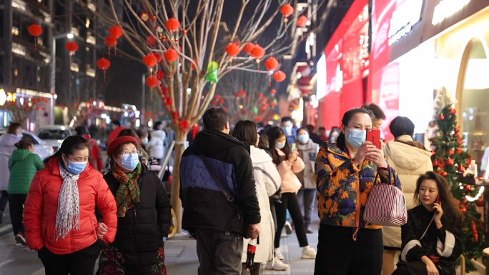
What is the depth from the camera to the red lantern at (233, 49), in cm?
989.1
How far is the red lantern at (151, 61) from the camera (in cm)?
996.1
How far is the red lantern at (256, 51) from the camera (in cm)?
1048.0
